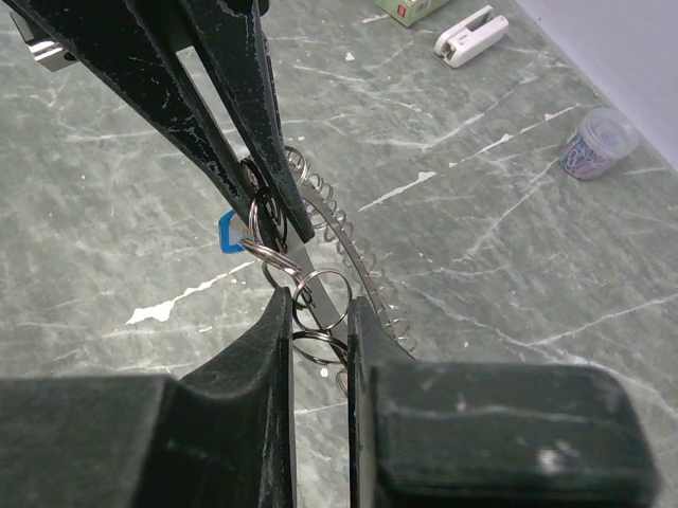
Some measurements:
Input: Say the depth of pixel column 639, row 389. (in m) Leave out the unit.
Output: 0.384
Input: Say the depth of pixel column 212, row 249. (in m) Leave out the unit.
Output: 0.376
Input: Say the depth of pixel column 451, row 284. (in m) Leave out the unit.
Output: 0.398
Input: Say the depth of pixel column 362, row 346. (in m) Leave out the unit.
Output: 0.092
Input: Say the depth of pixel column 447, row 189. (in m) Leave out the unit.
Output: 0.440
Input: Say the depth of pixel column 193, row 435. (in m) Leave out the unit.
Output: 0.040
